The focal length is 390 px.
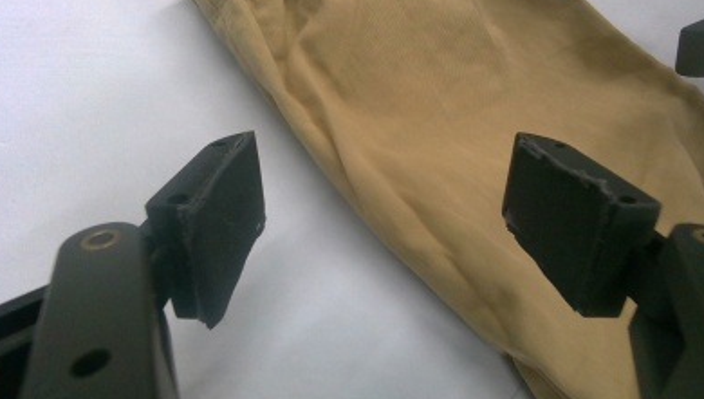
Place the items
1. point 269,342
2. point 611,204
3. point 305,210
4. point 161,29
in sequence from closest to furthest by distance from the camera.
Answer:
point 611,204
point 269,342
point 305,210
point 161,29

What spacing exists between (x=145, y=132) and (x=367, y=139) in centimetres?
8.4

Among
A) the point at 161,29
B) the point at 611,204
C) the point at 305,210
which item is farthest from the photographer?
the point at 161,29

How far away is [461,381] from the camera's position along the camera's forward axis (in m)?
0.14

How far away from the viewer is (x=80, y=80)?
0.15 meters

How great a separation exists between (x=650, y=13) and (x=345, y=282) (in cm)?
28.8

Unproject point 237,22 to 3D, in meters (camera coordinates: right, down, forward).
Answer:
(-0.042, -0.065, 0.144)

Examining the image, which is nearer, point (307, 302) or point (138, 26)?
point (307, 302)

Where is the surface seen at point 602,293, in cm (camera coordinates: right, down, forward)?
(5.2, 1.9, 8.0)

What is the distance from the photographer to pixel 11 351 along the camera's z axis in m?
0.06

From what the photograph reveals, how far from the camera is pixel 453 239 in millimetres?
129

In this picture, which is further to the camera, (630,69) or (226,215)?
(630,69)

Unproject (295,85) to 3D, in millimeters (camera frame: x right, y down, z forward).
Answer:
(-21, -42, 144)

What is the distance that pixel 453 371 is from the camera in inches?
5.34

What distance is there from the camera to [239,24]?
143 mm

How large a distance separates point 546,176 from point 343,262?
0.255ft

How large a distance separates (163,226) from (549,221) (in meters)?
0.08

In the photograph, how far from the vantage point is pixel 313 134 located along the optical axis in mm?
140

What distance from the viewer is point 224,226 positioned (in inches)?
3.42

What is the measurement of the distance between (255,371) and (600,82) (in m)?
0.20

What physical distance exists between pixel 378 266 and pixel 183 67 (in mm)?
116

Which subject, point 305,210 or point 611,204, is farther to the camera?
point 305,210

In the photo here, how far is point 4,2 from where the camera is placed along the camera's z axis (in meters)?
0.16
